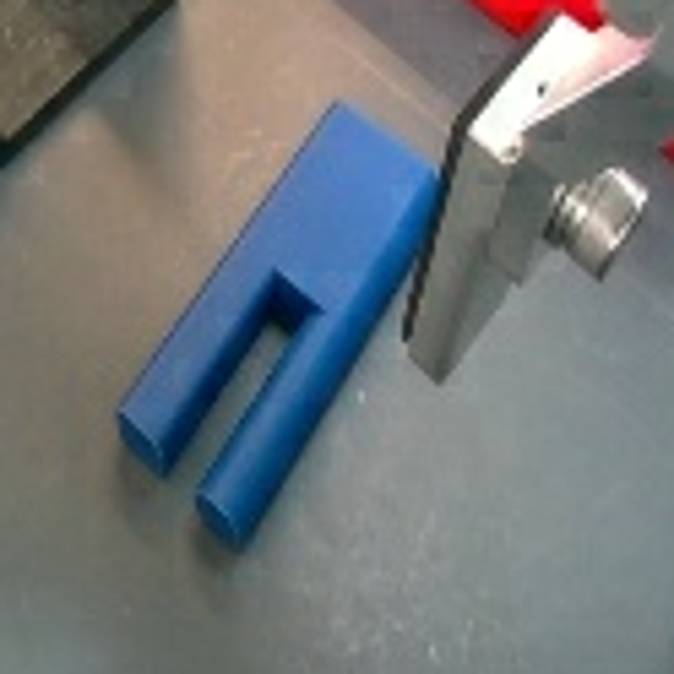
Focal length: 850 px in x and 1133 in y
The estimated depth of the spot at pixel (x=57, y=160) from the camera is 0.251 m.
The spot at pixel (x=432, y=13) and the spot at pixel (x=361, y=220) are 0.086 m apart.
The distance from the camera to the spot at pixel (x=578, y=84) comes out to 0.102 m.
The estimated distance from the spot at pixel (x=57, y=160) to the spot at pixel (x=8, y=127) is 0.017 m.
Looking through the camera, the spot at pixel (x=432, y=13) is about 0.295 m away.
